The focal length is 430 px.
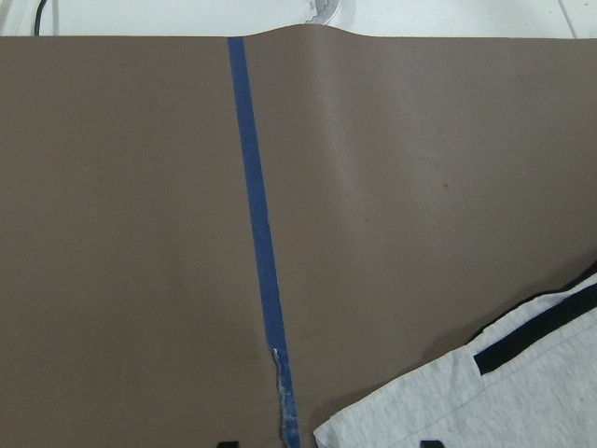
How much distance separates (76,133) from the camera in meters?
0.24

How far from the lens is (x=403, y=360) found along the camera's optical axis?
0.24m

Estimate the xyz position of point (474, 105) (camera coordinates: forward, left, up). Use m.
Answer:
(0.302, -0.122, 0.085)

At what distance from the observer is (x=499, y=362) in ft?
0.79

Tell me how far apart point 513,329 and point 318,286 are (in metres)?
0.12

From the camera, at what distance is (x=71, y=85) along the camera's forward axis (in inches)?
9.94

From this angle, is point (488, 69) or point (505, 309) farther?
point (488, 69)

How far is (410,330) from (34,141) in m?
0.23

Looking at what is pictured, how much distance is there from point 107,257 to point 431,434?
19.2cm

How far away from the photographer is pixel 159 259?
0.23m

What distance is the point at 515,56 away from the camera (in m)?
0.32

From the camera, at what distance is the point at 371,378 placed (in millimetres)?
231

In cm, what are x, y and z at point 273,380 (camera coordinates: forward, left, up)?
(22.1, 1.3, -7.8)

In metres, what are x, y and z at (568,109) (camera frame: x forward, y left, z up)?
(0.317, -0.198, 0.086)

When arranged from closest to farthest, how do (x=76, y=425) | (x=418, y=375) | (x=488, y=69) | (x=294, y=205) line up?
1. (x=76, y=425)
2. (x=418, y=375)
3. (x=294, y=205)
4. (x=488, y=69)

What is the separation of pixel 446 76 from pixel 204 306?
22.7 centimetres

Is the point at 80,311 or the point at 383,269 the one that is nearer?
the point at 80,311

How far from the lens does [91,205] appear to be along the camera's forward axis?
0.23 meters

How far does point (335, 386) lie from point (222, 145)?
150 mm

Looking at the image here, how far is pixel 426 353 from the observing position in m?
0.24

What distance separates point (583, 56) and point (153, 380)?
0.38m

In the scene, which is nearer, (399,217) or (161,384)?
(161,384)

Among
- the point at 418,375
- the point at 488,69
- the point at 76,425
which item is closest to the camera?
the point at 76,425
